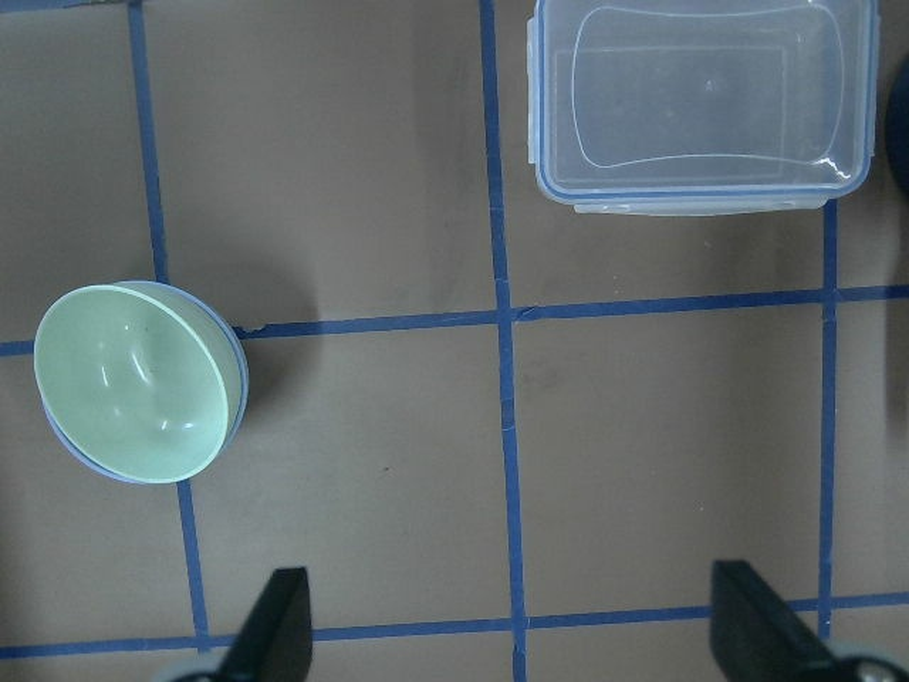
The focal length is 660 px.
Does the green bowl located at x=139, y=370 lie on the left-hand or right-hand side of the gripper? left
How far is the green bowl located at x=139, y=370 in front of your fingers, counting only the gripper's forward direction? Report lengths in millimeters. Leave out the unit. 316
